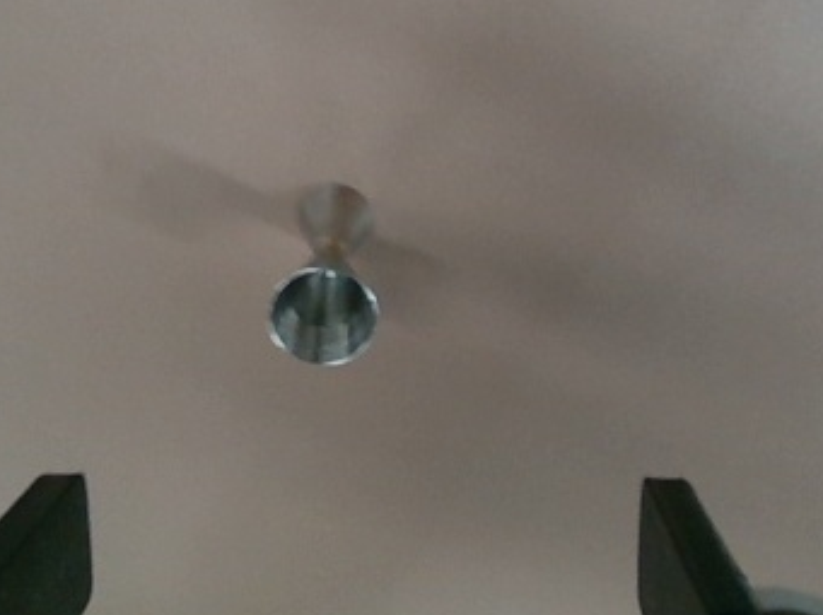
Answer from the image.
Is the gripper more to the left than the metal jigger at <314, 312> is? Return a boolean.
False
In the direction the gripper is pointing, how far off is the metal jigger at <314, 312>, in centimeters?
25.5 centimeters
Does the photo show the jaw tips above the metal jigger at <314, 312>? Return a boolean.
False
